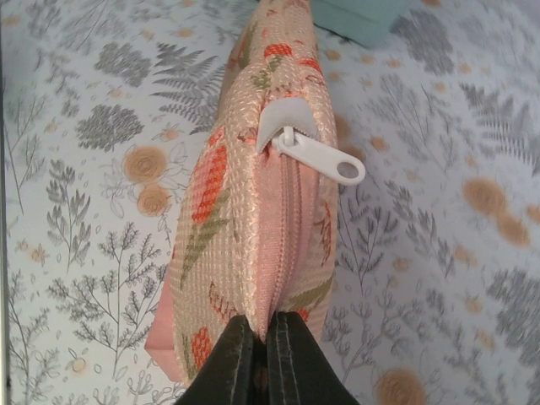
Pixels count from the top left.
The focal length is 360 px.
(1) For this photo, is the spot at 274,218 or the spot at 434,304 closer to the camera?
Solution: the spot at 274,218
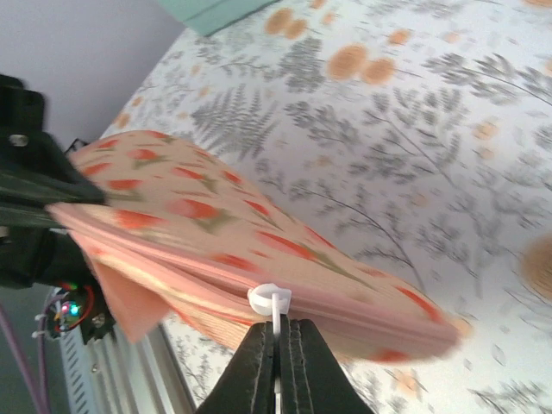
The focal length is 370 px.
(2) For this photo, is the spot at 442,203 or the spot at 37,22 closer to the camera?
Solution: the spot at 442,203
